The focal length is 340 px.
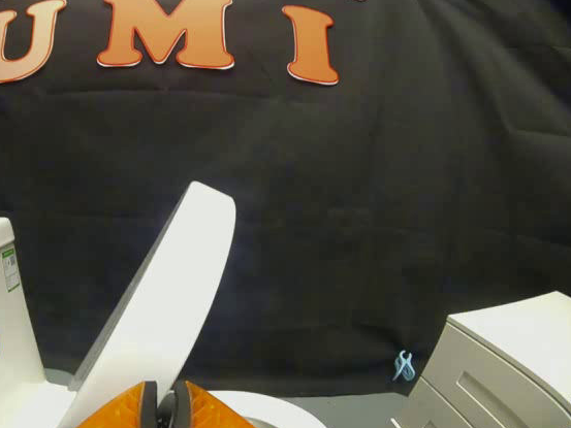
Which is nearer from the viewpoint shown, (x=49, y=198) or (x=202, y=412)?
(x=202, y=412)

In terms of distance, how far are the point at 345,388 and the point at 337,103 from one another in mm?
1183

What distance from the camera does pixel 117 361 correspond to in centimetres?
11.6

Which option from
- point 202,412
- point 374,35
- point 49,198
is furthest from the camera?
point 374,35

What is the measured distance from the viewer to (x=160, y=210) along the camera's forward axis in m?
0.917

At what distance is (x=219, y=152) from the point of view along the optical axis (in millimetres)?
943

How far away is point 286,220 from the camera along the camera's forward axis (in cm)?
102.2

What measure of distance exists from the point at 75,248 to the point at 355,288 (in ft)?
3.035

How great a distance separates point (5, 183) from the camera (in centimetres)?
78.5

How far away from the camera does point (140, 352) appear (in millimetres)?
121

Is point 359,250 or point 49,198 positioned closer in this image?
point 49,198

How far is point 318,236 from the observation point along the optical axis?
3.467 ft

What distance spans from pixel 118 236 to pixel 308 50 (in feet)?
2.986

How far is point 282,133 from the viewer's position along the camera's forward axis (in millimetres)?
989

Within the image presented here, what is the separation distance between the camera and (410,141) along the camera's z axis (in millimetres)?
1109

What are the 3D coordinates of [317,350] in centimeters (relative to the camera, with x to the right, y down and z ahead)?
(14.4, 53.7, 111.9)

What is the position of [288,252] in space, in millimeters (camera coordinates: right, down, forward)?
(12, 132, 1036)

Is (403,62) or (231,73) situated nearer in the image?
(231,73)

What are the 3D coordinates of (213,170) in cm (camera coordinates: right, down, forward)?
(-20.0, -14.3, 94.4)

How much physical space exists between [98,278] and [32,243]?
0.260 m

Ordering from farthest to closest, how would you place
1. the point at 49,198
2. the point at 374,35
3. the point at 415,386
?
the point at 374,35 > the point at 49,198 > the point at 415,386

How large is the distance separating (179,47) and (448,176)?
1.021 meters

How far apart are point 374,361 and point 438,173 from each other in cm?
83.1
